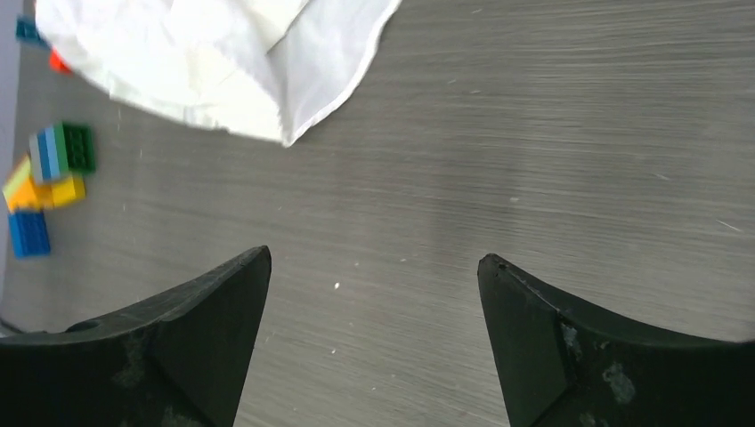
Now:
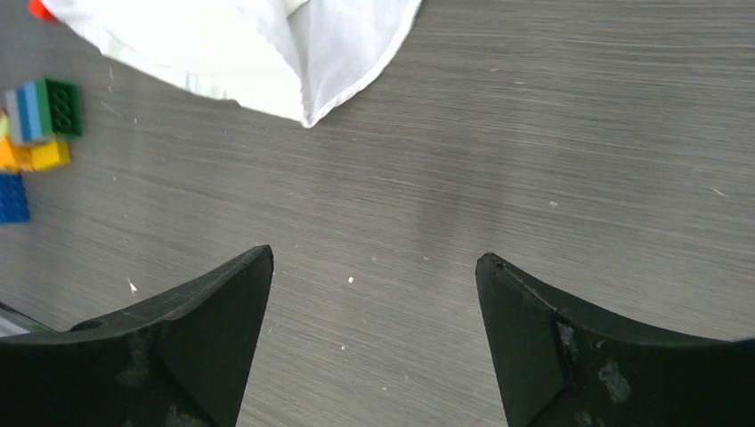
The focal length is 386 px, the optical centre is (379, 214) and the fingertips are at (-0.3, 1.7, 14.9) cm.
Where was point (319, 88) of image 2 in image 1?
[297, 111]
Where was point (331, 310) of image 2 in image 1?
[321, 315]
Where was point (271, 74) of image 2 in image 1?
[254, 102]
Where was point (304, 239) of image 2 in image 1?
[293, 251]
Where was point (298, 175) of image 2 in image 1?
[284, 192]
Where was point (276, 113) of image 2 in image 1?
[261, 136]
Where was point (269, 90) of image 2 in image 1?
[253, 116]
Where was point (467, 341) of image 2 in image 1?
[448, 336]
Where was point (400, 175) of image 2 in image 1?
[374, 184]
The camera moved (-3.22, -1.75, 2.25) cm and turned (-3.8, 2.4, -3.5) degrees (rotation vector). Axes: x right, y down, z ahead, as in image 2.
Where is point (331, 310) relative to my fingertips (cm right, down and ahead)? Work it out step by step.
Same point in image 1: (321, 315)
Lens distortion: small
Corrected for the turn = (321, 315) rotated by (3.8, -2.4, 3.5) degrees = (300, 285)
Parallax in x = 300 - 331 = -31 px
Pixels from centre = 300 - 379 = -79 px
Depth = (focal length · move right - pixels from centre · move ahead) / parallax = (386 · (-3.22) - (-79) · 2.25) / (-31) = (-1242.92 - (-177.75)) / (-31) = -1065.17 / (-31) = 34.4 cm
Right of the camera = (x - centre x) · depth / focal length = (331 - 379) · 34.4 / 386 = -4.3 cm
Down from the camera = (y - centre y) · depth / focal length = (310 - 214) · 34.4 / 386 = 8.6 cm
Offset = (right, down, depth) - fingertips = (-4.3, 8.6, 34.4) - (-0.3, 1.7, 14.9) = (-4.0, 6.9, 19.5) cm
Between the fingers? no
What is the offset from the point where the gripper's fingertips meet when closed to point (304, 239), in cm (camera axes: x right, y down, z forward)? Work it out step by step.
Same point in image 1: (293, 251)
Lens distortion: small
Corrected for the turn = (293, 251) rotated by (3.8, -2.4, 3.5) degrees = (275, 220)
Parallax in x = 275 - 304 = -29 px
Pixels from centre = 275 - 379 = -104 px
Depth = (focal length · move right - pixels from centre · move ahead) / parallax = (386 · (-3.22) - (-104) · 2.25) / (-29) = (-1242.92 - (-234)) / (-29) = -1008.92 / (-29) = 34.8 cm
Right of the camera = (x - centre x) · depth / focal length = (304 - 379) · 34.8 / 386 = -6.8 cm
Down from the camera = (y - centre y) · depth / focal length = (239 - 214) · 34.8 / 386 = 2.3 cm
Offset = (right, down, depth) - fingertips = (-6.8, 2.3, 34.8) - (-0.3, 1.7, 14.9) = (-6.5, 0.6, 19.9) cm
Between the fingers? no
